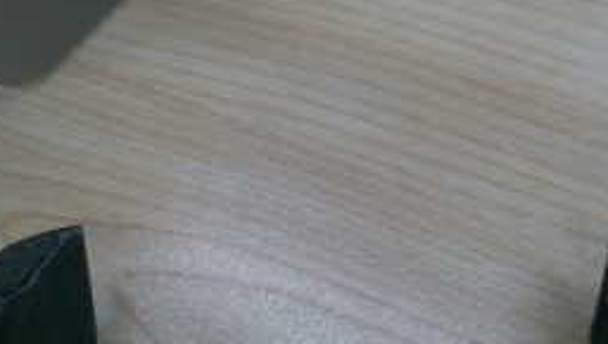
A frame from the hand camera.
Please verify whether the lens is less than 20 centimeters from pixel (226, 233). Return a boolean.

True

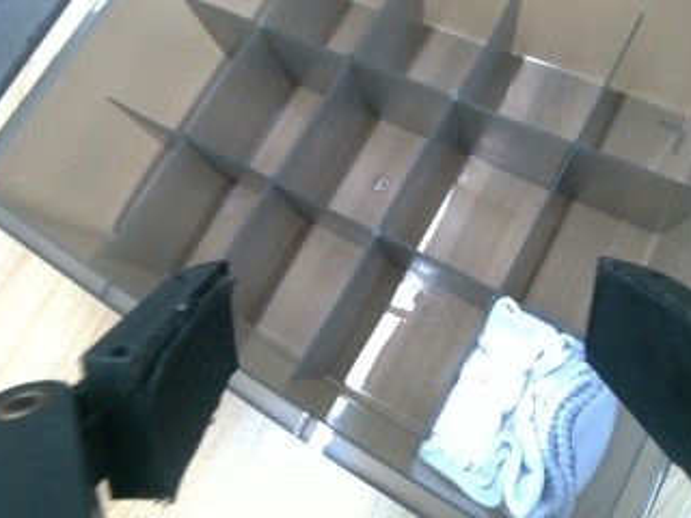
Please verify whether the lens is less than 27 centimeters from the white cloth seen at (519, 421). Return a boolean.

True

